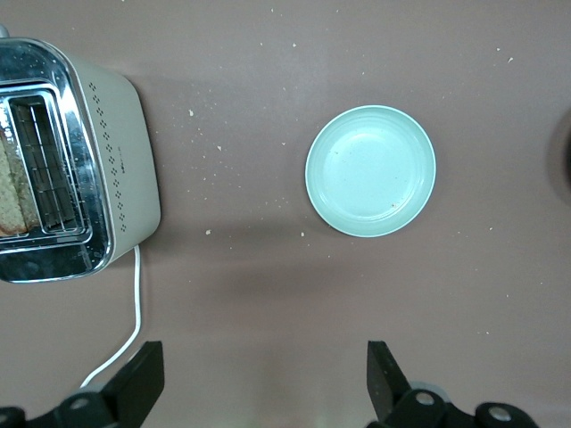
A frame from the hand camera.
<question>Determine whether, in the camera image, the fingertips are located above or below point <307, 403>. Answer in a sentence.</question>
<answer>In the camera image, the fingertips are above point <307, 403>.</answer>
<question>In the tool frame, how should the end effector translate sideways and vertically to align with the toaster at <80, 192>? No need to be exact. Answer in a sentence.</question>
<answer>The alignment correction needed for the toaster at <80, 192> in the end effector's frame is 205 millimeters to the left and 72 millimeters up.</answer>
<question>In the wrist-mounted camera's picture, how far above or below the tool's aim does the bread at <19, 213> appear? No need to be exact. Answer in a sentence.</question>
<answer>In the eye-in-hand camera, the up/down gap between the gripper's aim and the bread at <19, 213> is 50 millimeters up.</answer>
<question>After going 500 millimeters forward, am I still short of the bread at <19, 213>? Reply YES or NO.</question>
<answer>NO.</answer>
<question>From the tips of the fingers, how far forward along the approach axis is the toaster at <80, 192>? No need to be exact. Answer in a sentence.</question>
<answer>The along-axis distance from the fingertips to the toaster at <80, 192> works out to 197 millimeters.</answer>
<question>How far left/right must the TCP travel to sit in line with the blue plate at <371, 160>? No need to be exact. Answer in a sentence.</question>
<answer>The off-center distance of the blue plate at <371, 160> from the gripper centerline is 138 millimeters to the right.</answer>
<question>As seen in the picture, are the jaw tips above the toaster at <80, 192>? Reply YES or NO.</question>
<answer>NO.</answer>
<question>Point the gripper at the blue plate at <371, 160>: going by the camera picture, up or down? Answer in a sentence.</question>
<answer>To aim directly at the blue plate at <371, 160>, the end effector must shift, in its own camera frame, up.</answer>
